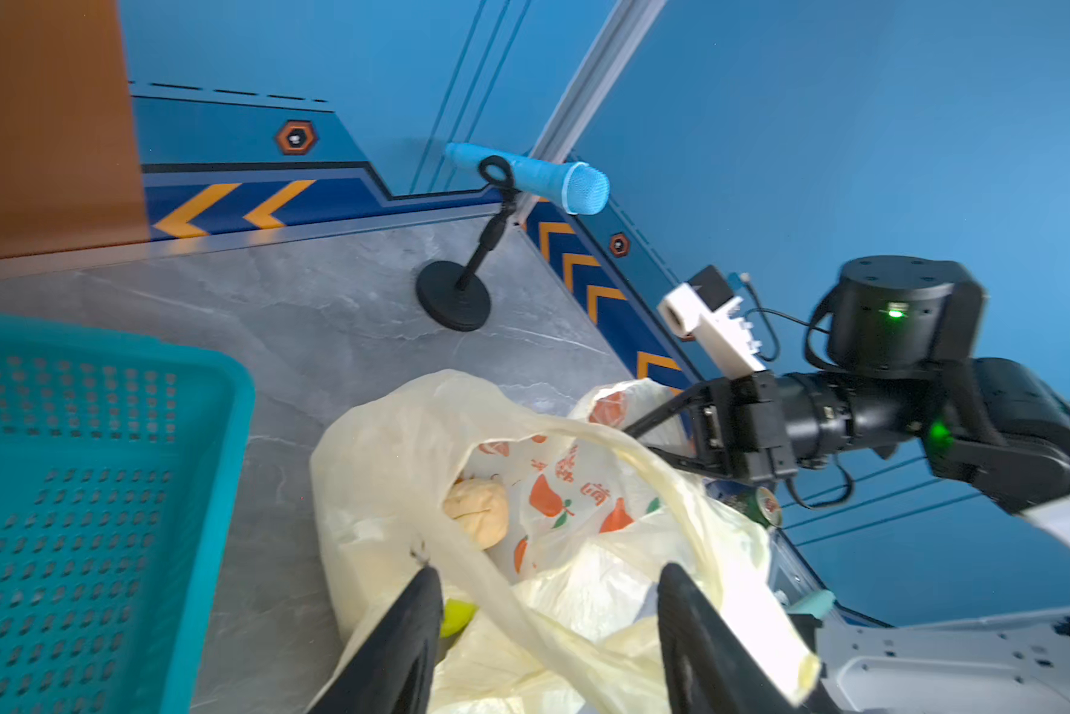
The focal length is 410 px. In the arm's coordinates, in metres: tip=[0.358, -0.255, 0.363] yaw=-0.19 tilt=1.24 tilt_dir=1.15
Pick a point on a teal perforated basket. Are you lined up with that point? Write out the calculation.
Teal perforated basket: at (111, 471)
Where the gripper would land if it went straight down: (311, 684)
Offset right in the picture ≈ -0.187 m
Offset up in the picture ≈ 0.118 m
Picture right, in the arm's axes = (cos(yaw), sin(yaw)) = (cos(-0.19), sin(-0.19)) = (0.982, -0.189)
Picture up, in the arm's axes = (-sin(yaw), cos(yaw)) = (0.189, 0.982)
Move = offset right · picture right + offset up · picture up = -0.187 · (0.982, -0.189) + 0.118 · (0.189, 0.982) = (-0.161, 0.151) m
New position = tip + move = (0.358, -0.255) + (-0.161, 0.151) = (0.197, -0.104) m
Length of the move = √((-0.161)² + 0.151²) = 0.221 m
Lined up (within 0.02 m)? 0.221 ≥ 0.02, so no
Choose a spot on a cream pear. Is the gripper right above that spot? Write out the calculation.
Cream pear: at (477, 512)
Where the gripper would land if it went straight down: (311, 684)
Offset right in the picture ≈ 0.090 m
Offset up in the picture ≈ 0.122 m
Picture right, in the arm's axes = (cos(yaw), sin(yaw)) = (cos(-0.19), sin(-0.19)) = (0.982, -0.189)
Picture up, in the arm's axes = (-sin(yaw), cos(yaw)) = (0.189, 0.982)
Move = offset right · picture right + offset up · picture up = 0.090 · (0.982, -0.189) + 0.122 · (0.189, 0.982) = (0.111, 0.103) m
New position = tip + move = (0.358, -0.255) + (0.111, 0.103) = (0.469, -0.152) m
Length of the move = √(0.111² + 0.103²) = 0.151 m
Lined up (within 0.02 m)? 0.151 ≥ 0.02, so no
